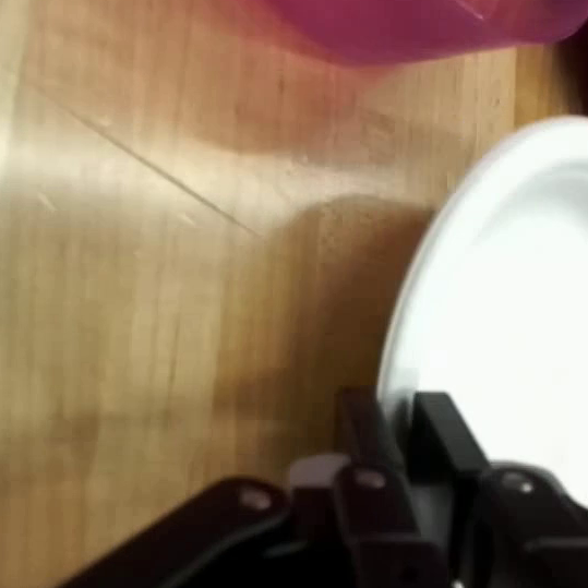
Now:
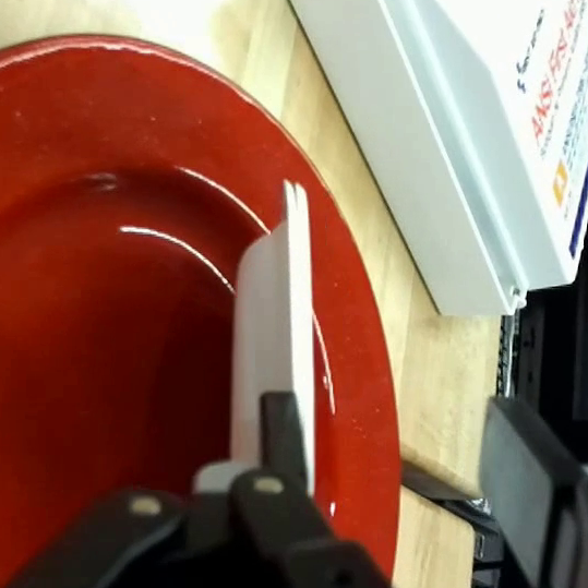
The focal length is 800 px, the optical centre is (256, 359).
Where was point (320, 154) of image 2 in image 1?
out of view
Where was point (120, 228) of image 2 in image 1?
out of view
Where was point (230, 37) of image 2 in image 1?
out of view
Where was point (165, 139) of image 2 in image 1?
out of view
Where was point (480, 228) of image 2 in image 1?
out of view
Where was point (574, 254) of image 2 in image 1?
out of view
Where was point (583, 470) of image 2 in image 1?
on the gripper
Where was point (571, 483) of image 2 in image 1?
on the gripper
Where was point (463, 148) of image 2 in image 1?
out of view
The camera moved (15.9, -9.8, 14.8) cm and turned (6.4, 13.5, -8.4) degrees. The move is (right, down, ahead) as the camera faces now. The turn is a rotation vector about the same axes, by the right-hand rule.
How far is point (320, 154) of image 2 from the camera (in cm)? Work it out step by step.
In image 1: out of view, so can't triangulate
Depth by eye ≈ 35.7 cm
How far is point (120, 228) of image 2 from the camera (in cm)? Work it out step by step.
In image 1: out of view, so can't triangulate
Depth by eye ≈ 24.7 cm
